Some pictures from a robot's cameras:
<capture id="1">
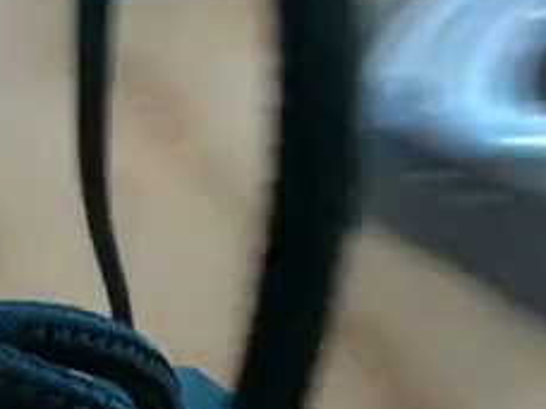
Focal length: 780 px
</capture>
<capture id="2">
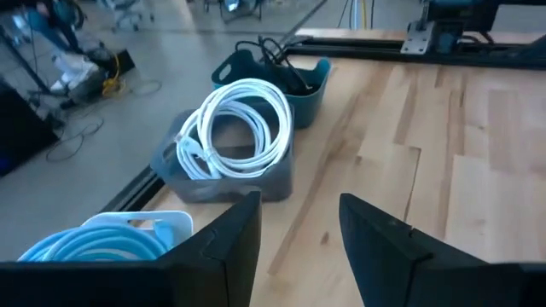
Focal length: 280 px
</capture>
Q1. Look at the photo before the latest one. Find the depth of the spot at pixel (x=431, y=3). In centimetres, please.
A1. 31.9 centimetres

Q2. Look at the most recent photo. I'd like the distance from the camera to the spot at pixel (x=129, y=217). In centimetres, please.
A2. 31.7 centimetres

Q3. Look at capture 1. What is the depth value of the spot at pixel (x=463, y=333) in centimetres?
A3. 29.1 centimetres

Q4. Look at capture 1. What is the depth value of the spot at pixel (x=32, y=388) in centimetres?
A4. 6.9 centimetres

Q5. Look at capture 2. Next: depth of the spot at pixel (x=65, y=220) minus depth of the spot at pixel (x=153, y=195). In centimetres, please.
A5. 121.7 centimetres

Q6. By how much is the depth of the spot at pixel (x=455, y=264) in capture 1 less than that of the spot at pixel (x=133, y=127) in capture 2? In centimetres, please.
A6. 199.8 centimetres

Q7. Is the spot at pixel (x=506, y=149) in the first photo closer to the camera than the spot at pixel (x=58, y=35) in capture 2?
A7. yep

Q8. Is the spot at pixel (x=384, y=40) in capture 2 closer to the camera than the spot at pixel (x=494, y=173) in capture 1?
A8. nope

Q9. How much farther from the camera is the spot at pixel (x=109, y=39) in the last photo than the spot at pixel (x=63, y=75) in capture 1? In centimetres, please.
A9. 365.0 centimetres

